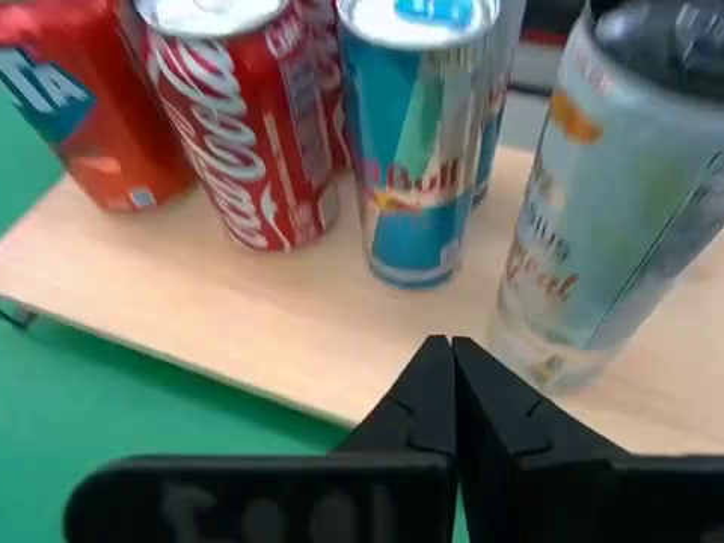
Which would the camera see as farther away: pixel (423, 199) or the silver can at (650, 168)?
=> Pixel (423, 199) is further away.
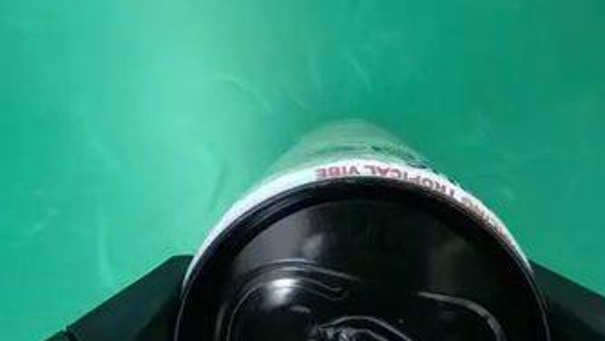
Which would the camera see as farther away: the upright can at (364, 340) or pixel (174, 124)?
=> Pixel (174, 124) is further away.
